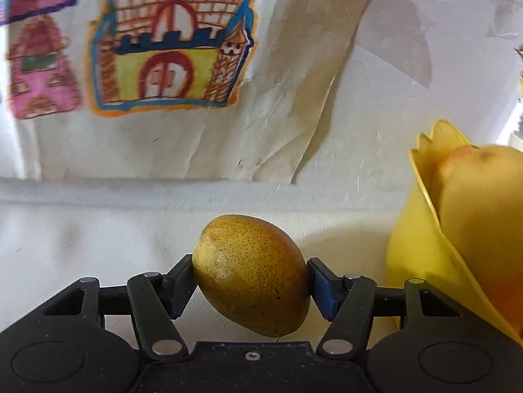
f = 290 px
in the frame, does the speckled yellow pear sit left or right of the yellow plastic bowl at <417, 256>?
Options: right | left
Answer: left
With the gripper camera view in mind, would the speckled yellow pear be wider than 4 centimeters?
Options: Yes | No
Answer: Yes
